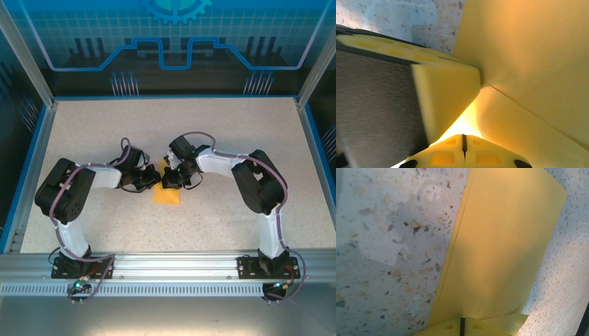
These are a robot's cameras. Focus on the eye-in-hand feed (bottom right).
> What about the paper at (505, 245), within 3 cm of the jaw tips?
No
